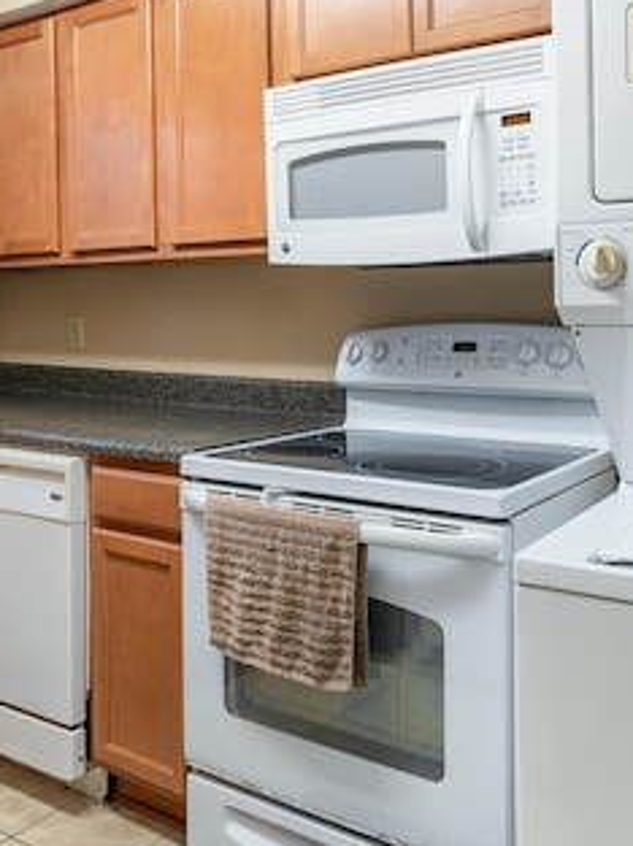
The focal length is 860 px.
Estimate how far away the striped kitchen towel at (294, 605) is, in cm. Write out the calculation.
Edge pixels: (288, 506), (288, 681)
Real size ≈ 31.5 cm
Size in the image = 681 - 506 = 175 px
Distance from the camera = focal length · real size / size in the image = 860 · 31.5 / 175 = 154.8 cm
